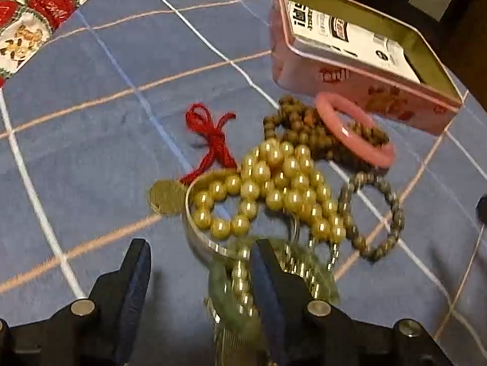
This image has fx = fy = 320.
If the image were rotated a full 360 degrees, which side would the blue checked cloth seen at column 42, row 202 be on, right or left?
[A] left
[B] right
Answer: A
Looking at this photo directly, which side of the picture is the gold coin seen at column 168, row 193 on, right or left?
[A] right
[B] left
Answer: B
